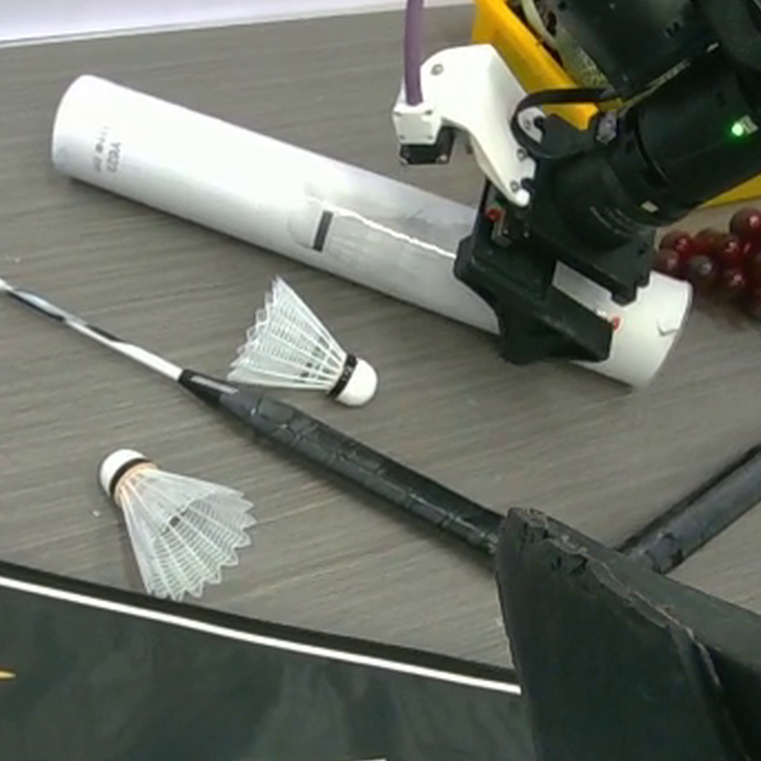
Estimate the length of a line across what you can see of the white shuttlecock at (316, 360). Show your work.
Physical size ~ 7.9 cm
Endpoints: (250, 327), (374, 389)
Apparent size = sqrt((374 - 250)**2 + (389 - 327)**2) = 139 px
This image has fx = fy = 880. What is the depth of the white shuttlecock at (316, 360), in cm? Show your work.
Depth = focal length * physical size / apparent size = 880 * 7.9 / 139 = 50.0 cm
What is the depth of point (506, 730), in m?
0.382
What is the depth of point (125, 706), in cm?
37.5
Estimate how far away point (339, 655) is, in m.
0.395
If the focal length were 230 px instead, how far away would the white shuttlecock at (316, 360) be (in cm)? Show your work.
Depth = focal length * physical size / apparent size = 230 * 7.9 / 139 = 13.1 cm
